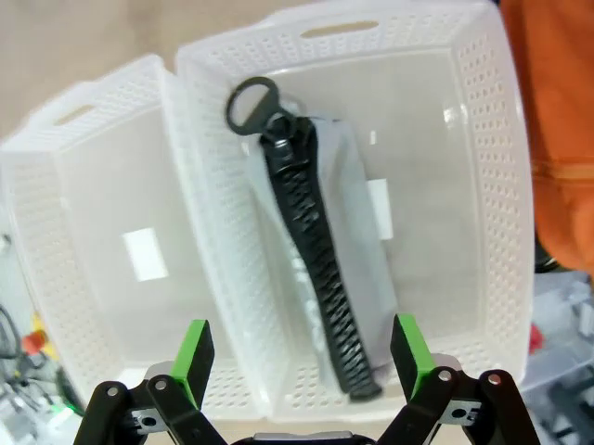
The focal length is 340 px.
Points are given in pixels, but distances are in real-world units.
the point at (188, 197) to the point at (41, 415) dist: 29.9 inches.
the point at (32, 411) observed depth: 23.0 inches.
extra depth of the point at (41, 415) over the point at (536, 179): 10.3 inches.
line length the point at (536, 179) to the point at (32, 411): 43.7 inches.
